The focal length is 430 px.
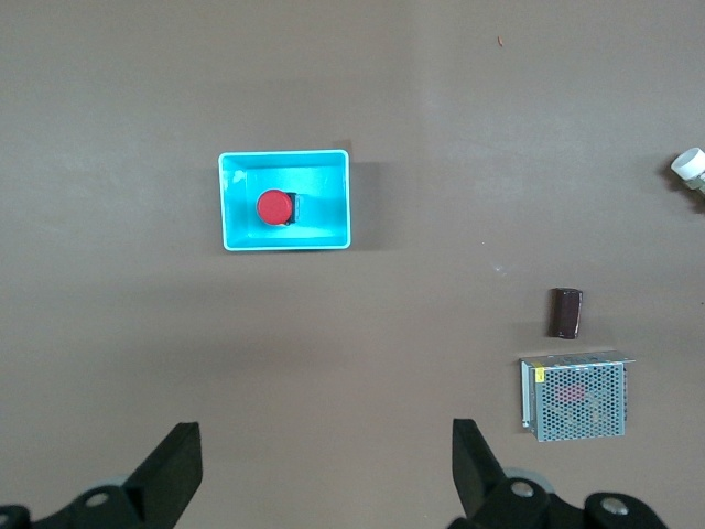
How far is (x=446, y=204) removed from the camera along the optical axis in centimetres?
53.9

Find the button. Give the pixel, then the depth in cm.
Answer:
[274, 207], 46.8 cm

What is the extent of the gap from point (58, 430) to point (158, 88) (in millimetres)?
483

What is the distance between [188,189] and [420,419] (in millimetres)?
429

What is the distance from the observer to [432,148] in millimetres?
531

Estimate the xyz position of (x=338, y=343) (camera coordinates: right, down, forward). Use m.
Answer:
(-0.023, 0.098, 0.564)

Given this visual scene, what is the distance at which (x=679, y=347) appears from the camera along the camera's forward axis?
0.554m

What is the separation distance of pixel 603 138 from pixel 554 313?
22.6 centimetres

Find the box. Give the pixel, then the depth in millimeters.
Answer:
(332,187), 539 millimeters

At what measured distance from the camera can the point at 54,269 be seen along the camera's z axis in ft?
1.841

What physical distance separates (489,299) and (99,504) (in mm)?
509

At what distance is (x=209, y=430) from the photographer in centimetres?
58.4

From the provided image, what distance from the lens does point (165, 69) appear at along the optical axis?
526 millimetres

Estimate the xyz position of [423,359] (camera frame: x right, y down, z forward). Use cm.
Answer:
(8.9, 12.0, 56.4)

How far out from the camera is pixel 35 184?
1.798 feet

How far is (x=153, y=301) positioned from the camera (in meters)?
0.563

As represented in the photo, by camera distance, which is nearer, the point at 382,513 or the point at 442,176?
the point at 442,176
